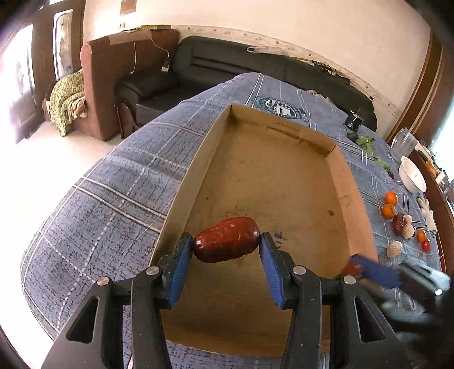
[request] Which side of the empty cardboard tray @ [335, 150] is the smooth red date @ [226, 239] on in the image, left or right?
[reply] left
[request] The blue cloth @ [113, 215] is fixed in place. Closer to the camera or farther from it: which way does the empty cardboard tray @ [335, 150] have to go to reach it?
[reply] closer
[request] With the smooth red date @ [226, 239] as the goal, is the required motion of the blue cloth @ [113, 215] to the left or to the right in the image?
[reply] right
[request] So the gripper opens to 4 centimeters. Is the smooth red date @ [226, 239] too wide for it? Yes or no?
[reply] no
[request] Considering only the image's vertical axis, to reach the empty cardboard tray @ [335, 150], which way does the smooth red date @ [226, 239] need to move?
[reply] up
